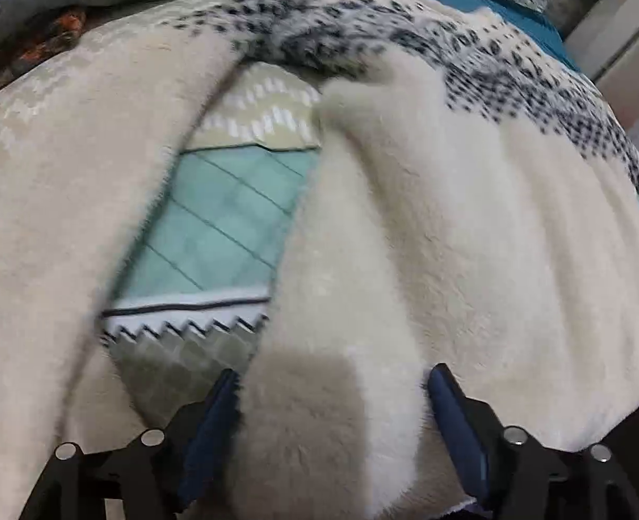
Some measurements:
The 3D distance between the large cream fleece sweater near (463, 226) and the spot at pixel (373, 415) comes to 9 cm.
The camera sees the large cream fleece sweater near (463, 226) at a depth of 13 cm.
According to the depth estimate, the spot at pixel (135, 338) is 11 cm from the camera.
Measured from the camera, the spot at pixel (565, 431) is 11 cm away.
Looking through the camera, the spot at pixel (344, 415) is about 10 cm away.
